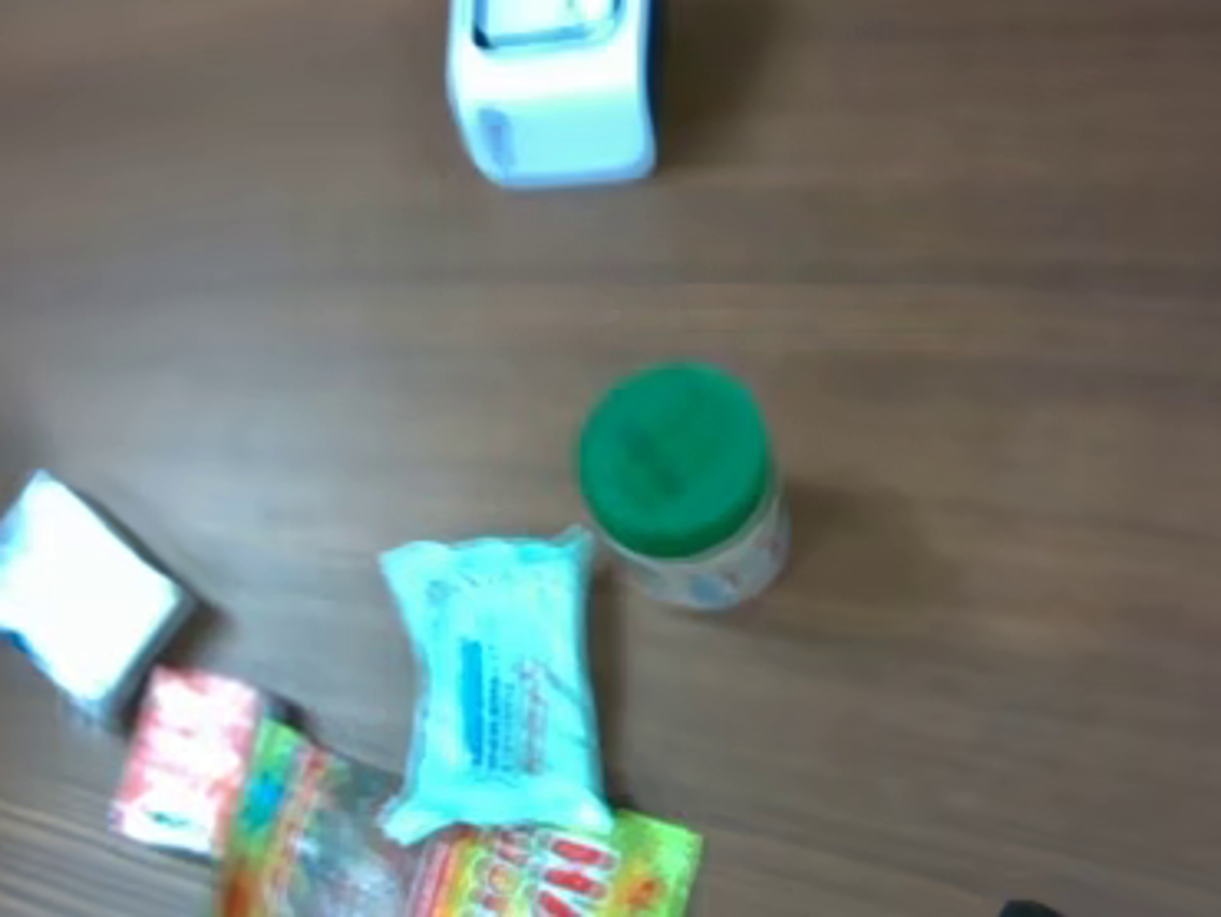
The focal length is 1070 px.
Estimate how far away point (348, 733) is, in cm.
46.0
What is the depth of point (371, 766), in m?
0.45
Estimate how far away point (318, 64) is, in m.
0.62
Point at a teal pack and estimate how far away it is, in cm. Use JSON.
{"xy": [486, 592], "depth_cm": 43.5}
